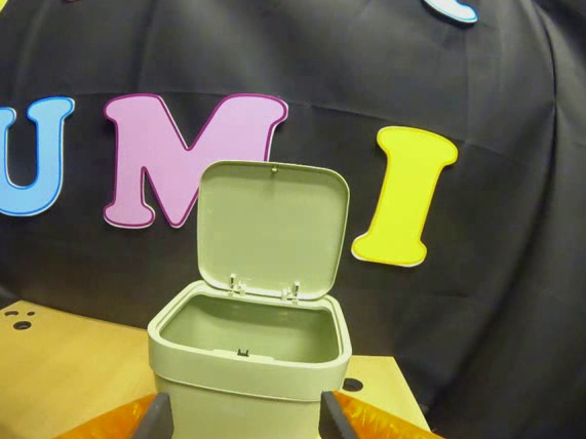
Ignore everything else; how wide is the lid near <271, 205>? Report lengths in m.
Roughly 0.192 m.
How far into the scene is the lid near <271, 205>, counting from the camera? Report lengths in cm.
Roughly 41.1 cm.
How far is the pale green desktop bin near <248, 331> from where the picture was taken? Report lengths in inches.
Roughly 19.2 in.
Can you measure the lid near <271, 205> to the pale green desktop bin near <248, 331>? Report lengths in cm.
Roughly 21.7 cm.
